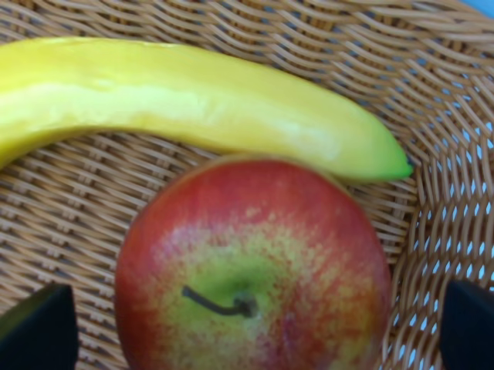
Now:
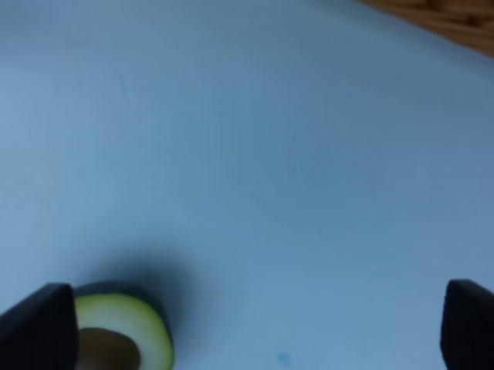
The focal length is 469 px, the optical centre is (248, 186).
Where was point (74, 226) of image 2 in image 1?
out of view
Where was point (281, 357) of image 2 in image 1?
out of view
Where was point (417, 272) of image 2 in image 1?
out of view
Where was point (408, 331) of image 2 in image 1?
out of view
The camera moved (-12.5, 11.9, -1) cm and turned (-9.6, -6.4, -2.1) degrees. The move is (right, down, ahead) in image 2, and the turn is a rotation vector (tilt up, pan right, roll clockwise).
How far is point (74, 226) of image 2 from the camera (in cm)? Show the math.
Same point in image 1: out of view, so can't triangulate
Depth by eye ≈ 24.3 cm
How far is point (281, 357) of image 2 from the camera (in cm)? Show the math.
Same point in image 1: out of view, so can't triangulate
Depth by eye ≈ 25.1 cm
